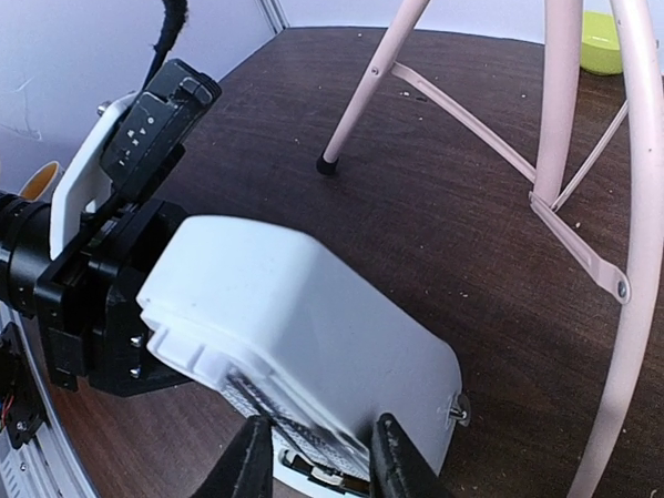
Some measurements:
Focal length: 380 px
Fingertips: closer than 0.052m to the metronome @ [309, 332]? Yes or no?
yes

